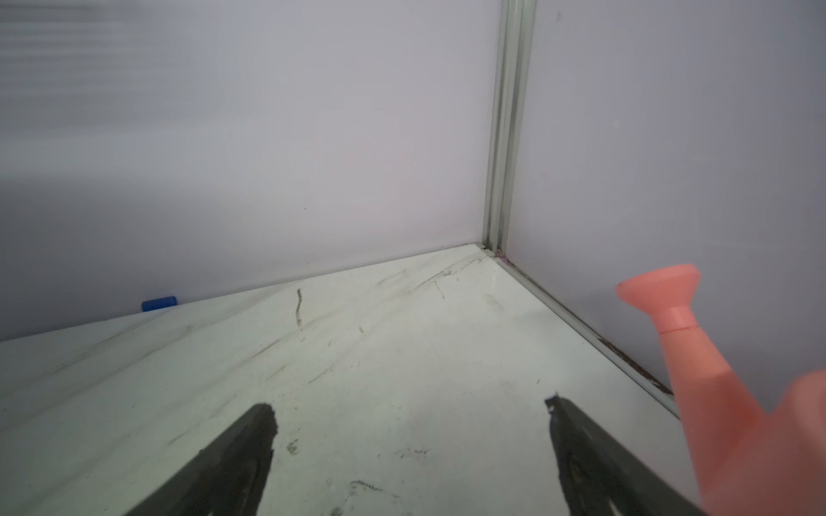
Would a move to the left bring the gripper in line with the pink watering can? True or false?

False.

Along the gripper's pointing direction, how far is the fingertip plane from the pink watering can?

Approx. 0.005 m.

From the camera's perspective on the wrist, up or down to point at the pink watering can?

Down.

